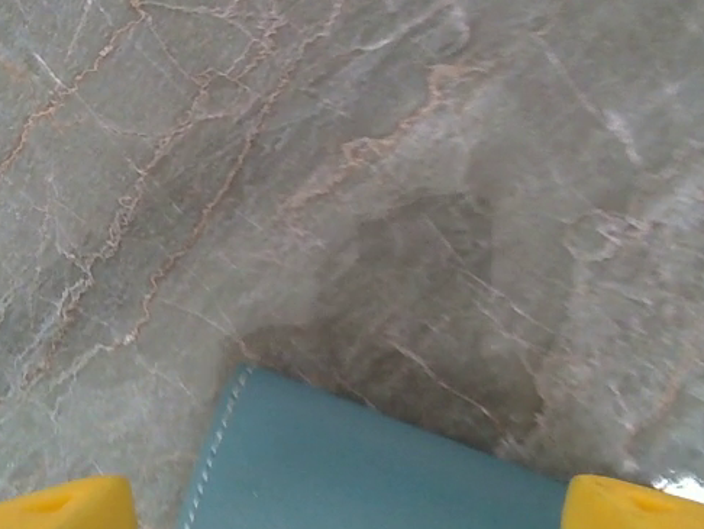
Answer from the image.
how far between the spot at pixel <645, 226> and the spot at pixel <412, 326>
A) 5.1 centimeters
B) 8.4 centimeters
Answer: A
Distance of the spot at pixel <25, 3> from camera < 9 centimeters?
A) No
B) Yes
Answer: A
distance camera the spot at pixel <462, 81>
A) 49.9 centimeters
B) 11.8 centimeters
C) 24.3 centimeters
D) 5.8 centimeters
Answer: B
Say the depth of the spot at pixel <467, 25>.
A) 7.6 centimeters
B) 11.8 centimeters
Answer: B
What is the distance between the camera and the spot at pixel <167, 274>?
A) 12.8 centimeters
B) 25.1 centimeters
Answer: A
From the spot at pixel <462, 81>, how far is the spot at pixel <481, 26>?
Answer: 1.2 centimeters
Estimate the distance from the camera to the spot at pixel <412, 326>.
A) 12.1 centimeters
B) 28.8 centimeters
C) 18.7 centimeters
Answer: A
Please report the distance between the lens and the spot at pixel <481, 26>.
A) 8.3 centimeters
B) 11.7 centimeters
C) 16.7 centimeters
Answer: B
